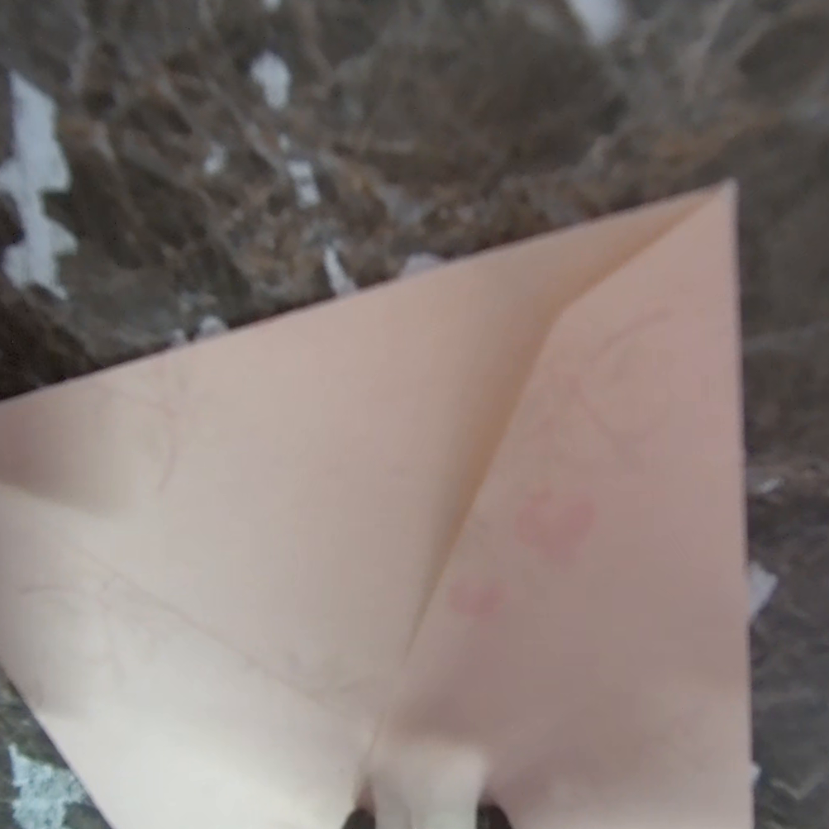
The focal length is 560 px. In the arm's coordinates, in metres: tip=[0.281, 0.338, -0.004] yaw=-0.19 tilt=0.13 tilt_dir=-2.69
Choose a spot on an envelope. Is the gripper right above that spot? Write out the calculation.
Envelope: pixel (341, 559)
Where the gripper would land: (416, 793)
Error right in the picture ≈ -0.009 m
Error up in the picture ≈ 0.044 m
Picture right, in the arm's axes = (cos(yaw), sin(yaw)) = (cos(-0.19), sin(-0.19)) = (0.982, -0.189)
Picture up, in the arm's axes = (-sin(yaw), cos(yaw)) = (0.189, 0.982)
Move = error right × picture right + error up × picture up = -0.009 × (0.982, -0.189) + 0.044 × (0.189, 0.982) = (-0.001, 0.045) m
Goal = tip + move = (0.281, 0.338) + (-0.001, 0.045) = (0.280, 0.383) m
Distance to move = √((-0.001)² + 0.045²) = 0.045 m
Lined up (within 0.02 m)? 0.045 ≥ 0.02, so no
